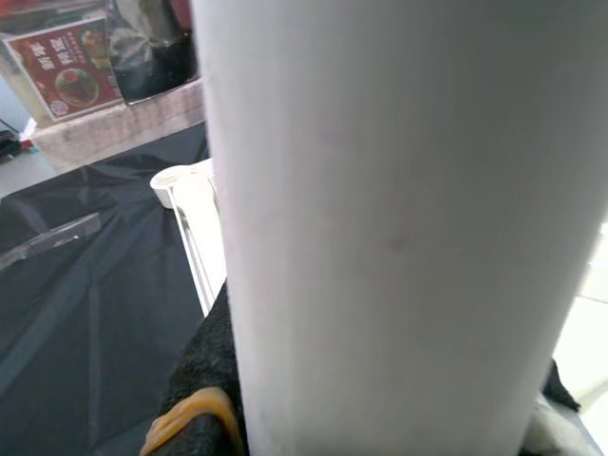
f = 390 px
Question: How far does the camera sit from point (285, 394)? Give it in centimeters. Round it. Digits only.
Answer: 6

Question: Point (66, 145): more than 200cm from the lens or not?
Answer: No.

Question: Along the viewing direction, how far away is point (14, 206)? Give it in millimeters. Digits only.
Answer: 616

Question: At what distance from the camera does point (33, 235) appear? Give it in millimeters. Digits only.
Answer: 533

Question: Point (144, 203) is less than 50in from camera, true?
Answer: Yes.

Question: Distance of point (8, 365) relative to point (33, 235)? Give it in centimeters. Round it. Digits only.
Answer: 23

